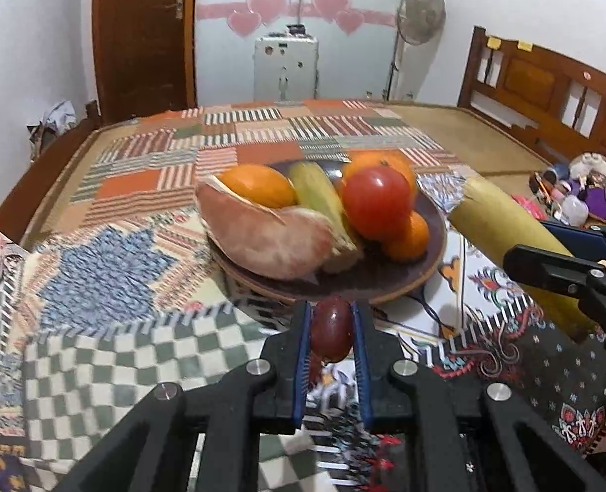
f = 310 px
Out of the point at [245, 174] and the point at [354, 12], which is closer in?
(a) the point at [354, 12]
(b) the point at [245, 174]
(b)
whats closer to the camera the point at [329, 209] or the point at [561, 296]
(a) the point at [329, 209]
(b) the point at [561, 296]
(b)
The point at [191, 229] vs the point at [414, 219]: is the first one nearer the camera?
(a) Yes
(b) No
(b)
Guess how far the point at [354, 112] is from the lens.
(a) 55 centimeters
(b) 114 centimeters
(b)
